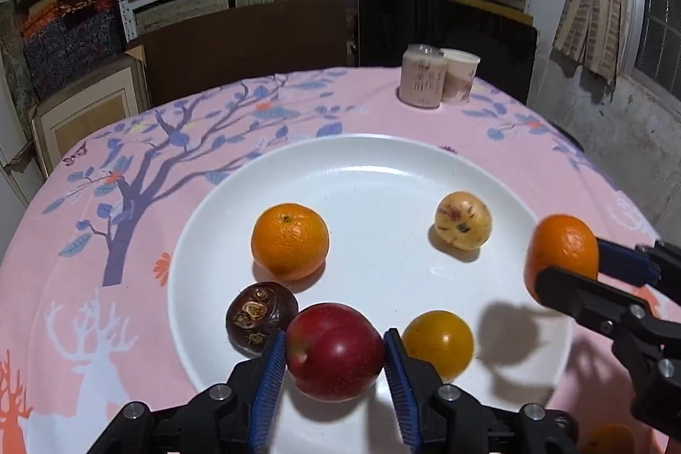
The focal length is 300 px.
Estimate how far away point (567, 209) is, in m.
0.243
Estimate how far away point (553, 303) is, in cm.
9.8
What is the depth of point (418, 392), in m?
0.079
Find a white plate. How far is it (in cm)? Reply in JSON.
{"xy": [376, 191], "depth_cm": 24.0}
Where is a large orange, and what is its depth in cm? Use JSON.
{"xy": [290, 237], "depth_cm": 16.0}
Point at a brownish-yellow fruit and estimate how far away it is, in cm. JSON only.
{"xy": [463, 220], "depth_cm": 17.9}
